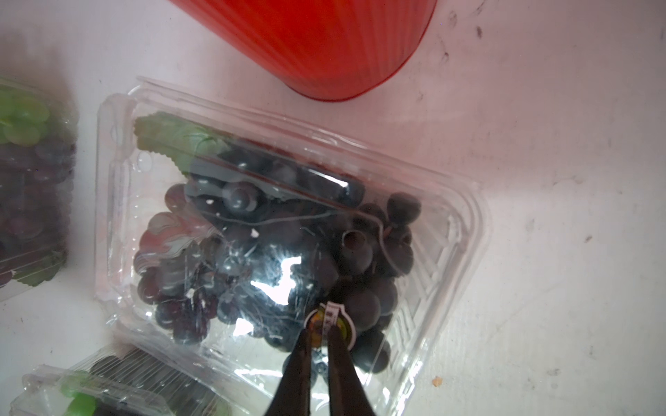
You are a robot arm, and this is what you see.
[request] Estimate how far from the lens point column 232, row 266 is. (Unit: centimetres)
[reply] 10.8 cm.
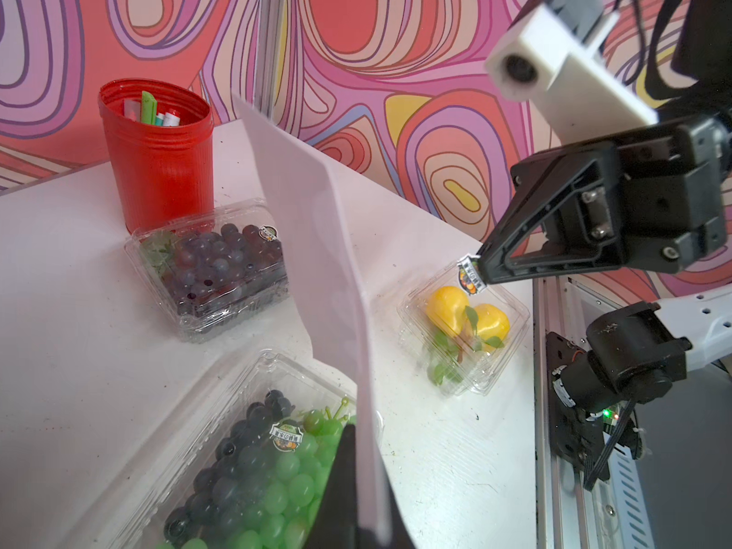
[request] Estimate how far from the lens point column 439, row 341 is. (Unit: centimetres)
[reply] 40.9 cm.
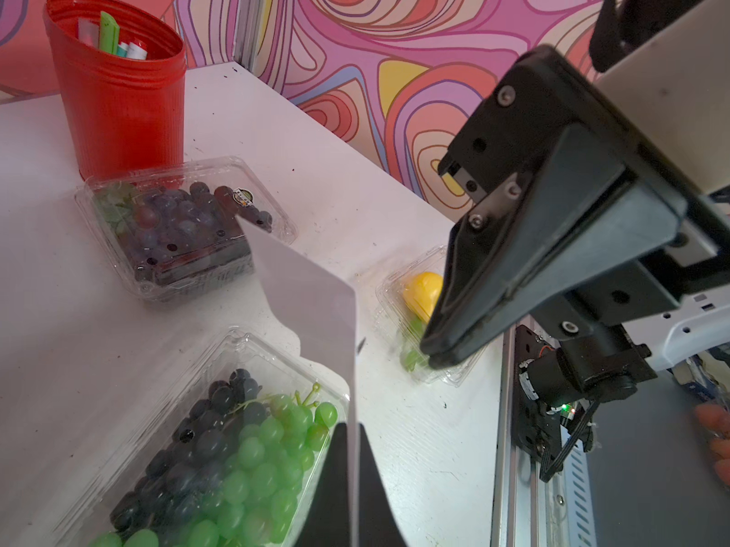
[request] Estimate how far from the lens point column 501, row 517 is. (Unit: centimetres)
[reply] 33.3 cm.
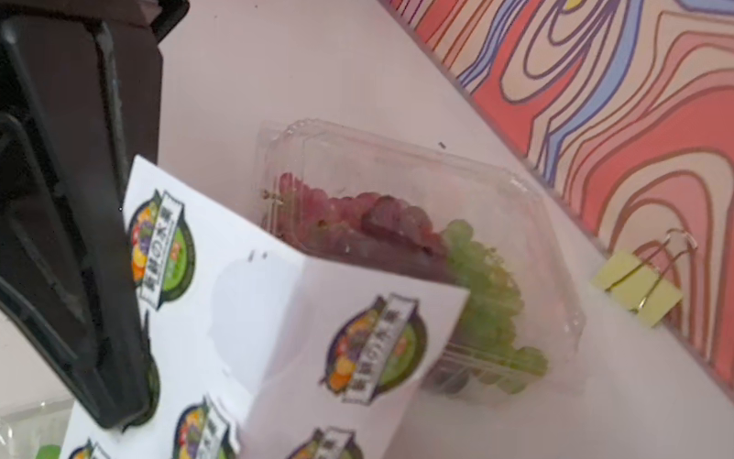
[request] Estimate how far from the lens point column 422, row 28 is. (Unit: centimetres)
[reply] 81.6 cm.
